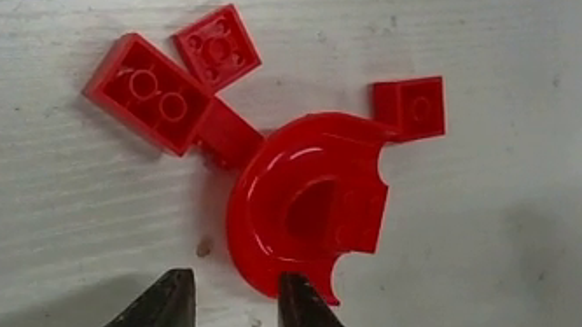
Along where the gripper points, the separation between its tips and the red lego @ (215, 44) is 1.9 inches.
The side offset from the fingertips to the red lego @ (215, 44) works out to 0.3 inches left.
